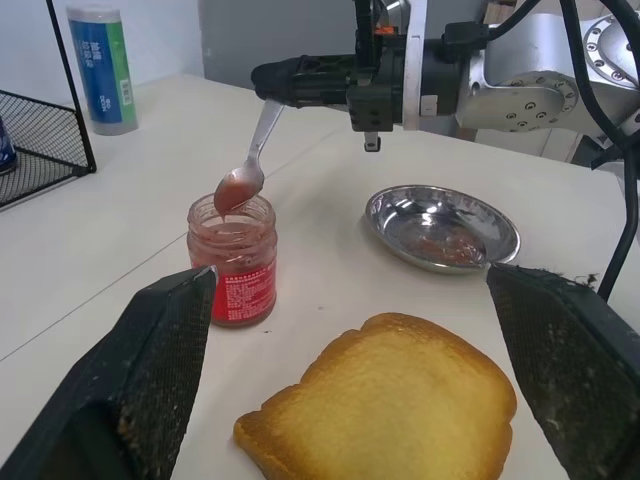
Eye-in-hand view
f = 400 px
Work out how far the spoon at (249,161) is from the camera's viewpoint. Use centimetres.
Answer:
25.4cm.
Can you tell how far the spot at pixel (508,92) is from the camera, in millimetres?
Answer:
221mm.
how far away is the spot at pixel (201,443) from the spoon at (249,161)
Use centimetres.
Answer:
16.4cm.
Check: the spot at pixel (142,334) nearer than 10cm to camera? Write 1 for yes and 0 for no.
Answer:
1
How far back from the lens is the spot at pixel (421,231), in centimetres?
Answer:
37.2cm.
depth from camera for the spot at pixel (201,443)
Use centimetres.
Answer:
20.3cm.
